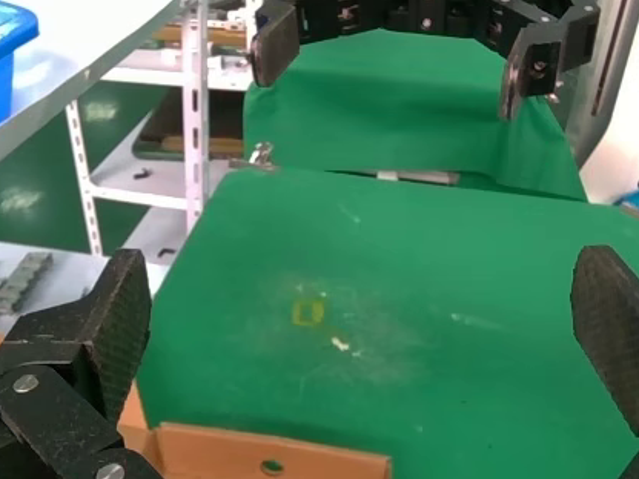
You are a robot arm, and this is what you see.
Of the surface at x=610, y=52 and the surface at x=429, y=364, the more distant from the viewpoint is the surface at x=610, y=52.
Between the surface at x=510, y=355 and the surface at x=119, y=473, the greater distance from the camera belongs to the surface at x=510, y=355.
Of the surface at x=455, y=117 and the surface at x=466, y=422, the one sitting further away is the surface at x=455, y=117.
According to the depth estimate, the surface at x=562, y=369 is 25.1 in from the camera.
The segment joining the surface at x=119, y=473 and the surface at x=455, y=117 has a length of 49.9 in.
